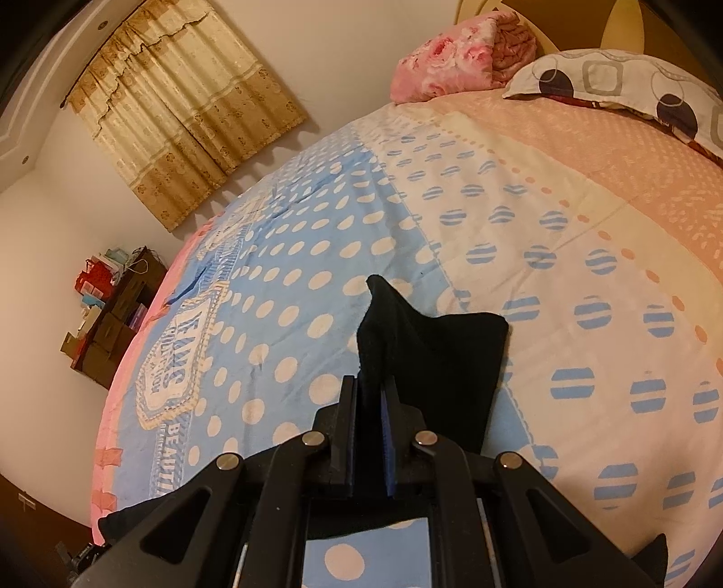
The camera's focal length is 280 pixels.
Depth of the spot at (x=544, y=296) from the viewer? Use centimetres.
17.6cm from the camera.
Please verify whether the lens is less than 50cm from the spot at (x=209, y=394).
Yes
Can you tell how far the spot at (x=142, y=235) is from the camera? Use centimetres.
Its depth is about 184.8cm.
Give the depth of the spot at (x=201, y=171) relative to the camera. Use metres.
That's 1.617m.
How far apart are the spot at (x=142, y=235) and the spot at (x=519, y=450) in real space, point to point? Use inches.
Straight line: 110.8in.
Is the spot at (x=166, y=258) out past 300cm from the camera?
No
